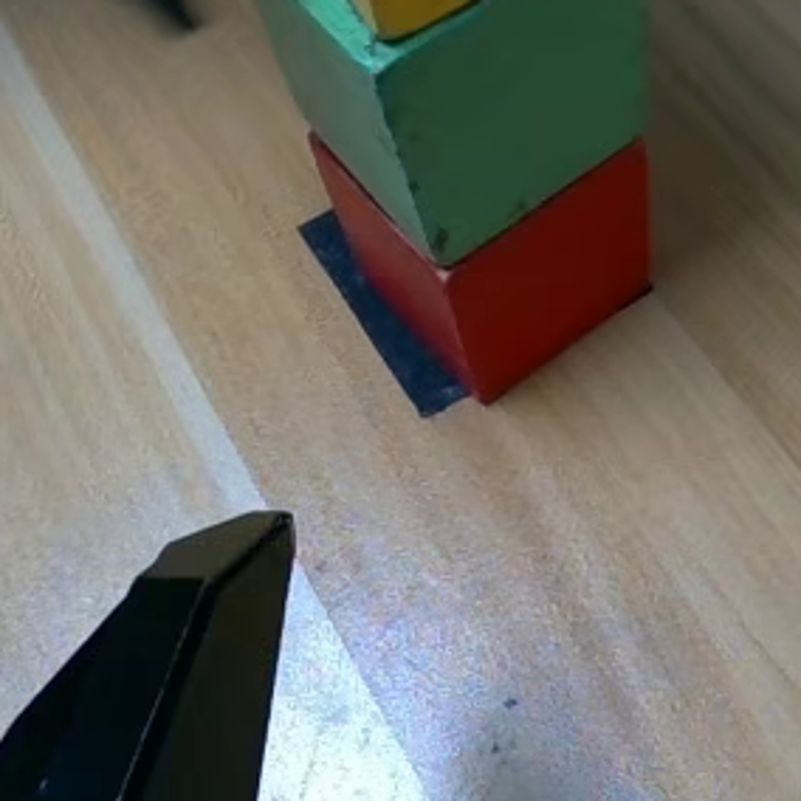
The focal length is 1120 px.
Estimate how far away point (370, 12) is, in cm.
12.6
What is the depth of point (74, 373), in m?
0.213
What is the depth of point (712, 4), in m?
0.233
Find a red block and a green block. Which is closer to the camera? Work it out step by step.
Red block: at (494, 311), depth ≈ 17.9 cm
Green block: at (469, 119), depth ≈ 14.5 cm
Compare the depths: 14.5 < 17.9
Closer: green block
